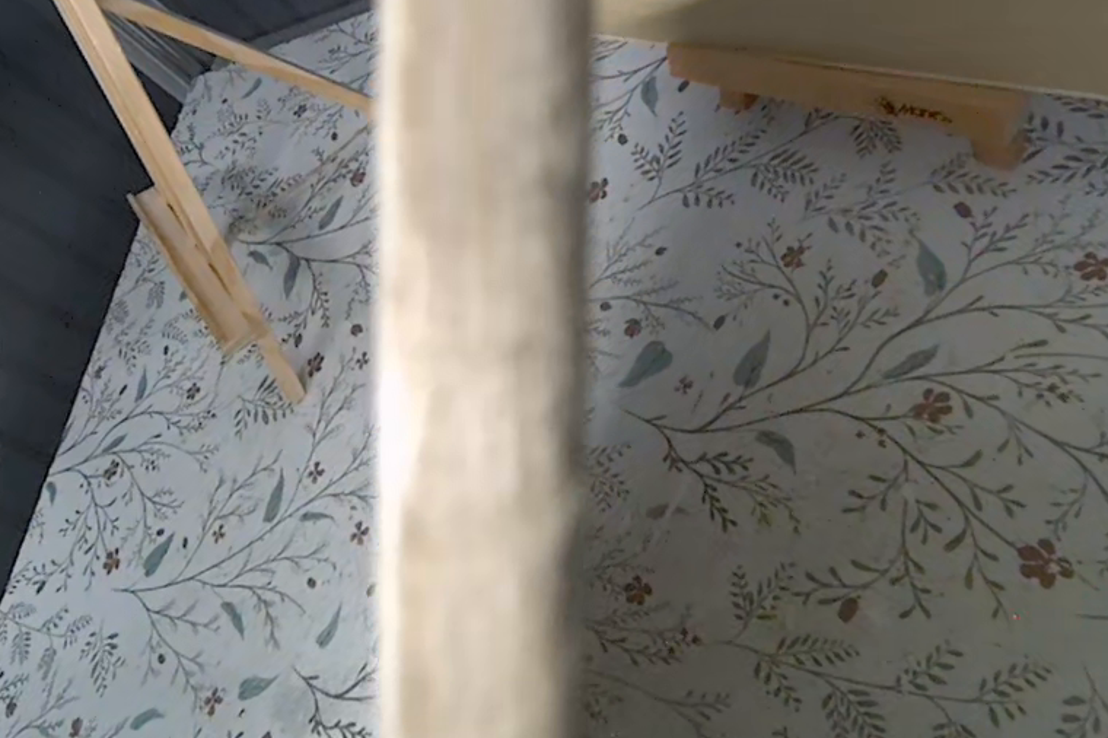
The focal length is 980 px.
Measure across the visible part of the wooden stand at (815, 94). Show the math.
Real size ≈ 18.8 cm
Endpoints: (671, 69), (1022, 131)
Apparent size = √((1022 − 671)² + (131 − 69)²) = 356 px
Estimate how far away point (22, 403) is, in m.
0.868
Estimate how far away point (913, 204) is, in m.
0.506
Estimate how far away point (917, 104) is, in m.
0.469
